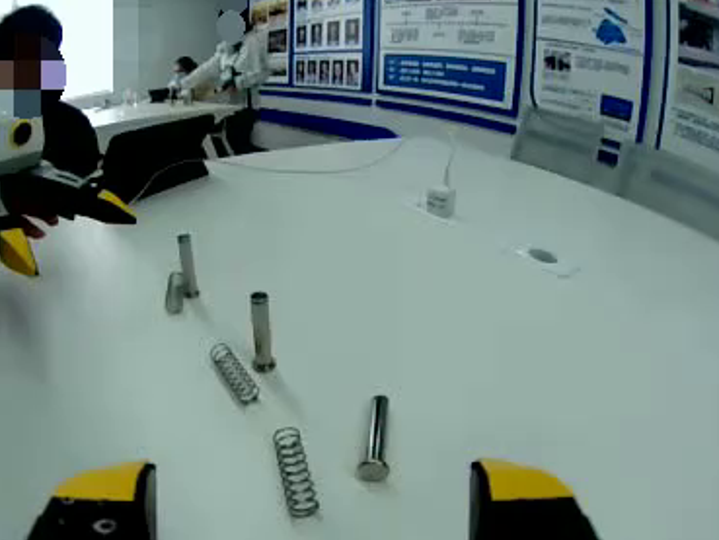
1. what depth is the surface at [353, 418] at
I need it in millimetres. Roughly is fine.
241 millimeters.
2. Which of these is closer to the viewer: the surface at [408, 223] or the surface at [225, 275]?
The surface at [225, 275].
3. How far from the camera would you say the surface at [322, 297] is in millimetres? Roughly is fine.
365 millimeters.
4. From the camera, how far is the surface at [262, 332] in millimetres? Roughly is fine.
258 millimeters.
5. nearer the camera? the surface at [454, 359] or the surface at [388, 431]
The surface at [388, 431].
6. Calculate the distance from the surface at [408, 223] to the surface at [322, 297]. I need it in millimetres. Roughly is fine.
225 millimeters.
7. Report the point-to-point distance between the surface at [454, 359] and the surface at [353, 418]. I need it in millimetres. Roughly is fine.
98 millimeters.
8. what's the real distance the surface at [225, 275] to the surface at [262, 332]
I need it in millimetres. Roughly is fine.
149 millimeters.
